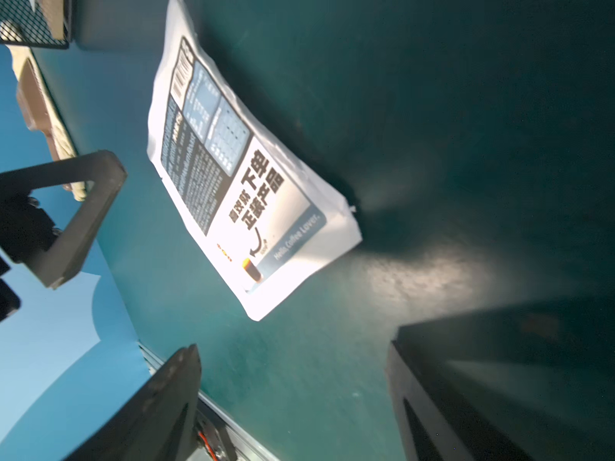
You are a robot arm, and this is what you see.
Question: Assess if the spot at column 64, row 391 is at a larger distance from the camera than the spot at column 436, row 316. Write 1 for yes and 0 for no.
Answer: 1

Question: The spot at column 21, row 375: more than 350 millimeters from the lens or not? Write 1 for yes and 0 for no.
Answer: 1

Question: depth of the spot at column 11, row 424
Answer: 437 millimeters

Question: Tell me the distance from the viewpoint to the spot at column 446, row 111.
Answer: 67 millimeters

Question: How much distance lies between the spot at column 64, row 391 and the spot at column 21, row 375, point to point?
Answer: 79 millimeters

